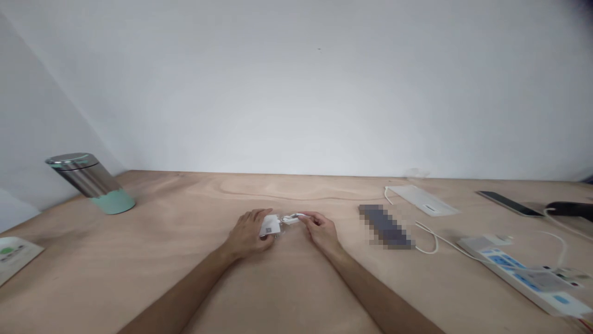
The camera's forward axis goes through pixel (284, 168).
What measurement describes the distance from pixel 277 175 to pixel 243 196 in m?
0.234

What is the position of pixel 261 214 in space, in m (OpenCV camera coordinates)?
(-0.057, 0.154, 0.366)

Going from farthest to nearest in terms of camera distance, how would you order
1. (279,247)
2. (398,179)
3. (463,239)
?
(398,179), (463,239), (279,247)

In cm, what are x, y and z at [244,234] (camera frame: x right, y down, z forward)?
(-9.1, 20.0, 33.0)

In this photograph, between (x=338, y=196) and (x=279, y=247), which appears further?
(x=338, y=196)

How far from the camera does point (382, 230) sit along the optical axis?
1.379ft

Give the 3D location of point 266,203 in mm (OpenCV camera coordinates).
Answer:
(-60, 158, 493)

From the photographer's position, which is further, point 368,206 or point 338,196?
point 338,196

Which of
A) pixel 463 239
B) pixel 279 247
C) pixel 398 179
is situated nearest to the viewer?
pixel 279 247

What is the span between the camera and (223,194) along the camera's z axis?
1.695ft

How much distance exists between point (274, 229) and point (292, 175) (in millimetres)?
369

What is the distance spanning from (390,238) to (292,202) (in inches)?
11.81

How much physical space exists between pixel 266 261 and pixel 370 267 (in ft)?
0.758

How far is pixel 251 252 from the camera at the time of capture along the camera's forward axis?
312 mm

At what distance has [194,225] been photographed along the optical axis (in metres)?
0.400

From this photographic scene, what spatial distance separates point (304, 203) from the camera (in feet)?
1.659

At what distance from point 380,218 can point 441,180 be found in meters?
0.590

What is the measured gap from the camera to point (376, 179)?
0.715 meters

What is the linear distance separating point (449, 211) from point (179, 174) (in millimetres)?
1079

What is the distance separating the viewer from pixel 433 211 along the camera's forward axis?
0.528 metres

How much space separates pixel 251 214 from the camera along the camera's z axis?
0.368 metres

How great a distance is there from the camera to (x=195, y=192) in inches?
20.37
